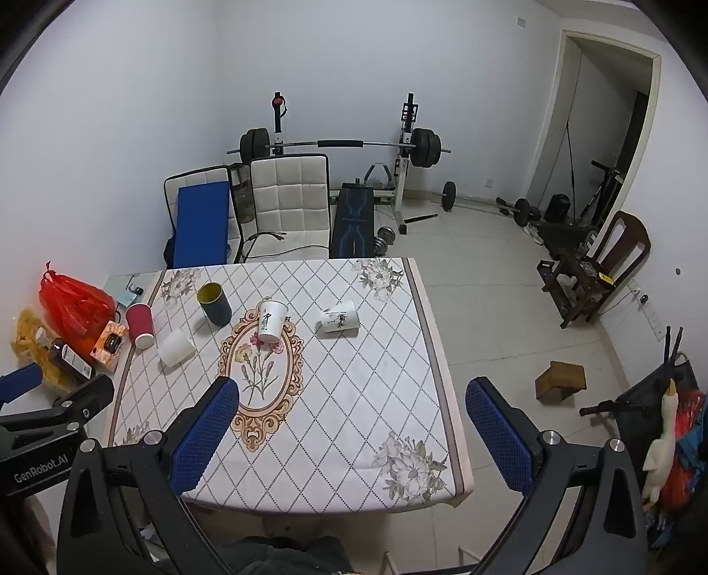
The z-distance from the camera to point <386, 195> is 2.46 meters.
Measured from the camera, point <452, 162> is 2.39 meters away.
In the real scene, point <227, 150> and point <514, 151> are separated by 2.92 meters, point to point.
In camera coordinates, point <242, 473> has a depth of 0.47 meters.
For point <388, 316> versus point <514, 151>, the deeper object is point <514, 151>.
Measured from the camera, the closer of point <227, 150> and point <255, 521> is point <255, 521>.
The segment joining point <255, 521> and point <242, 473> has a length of 0.78 meters.
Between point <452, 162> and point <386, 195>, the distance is 0.80 meters.
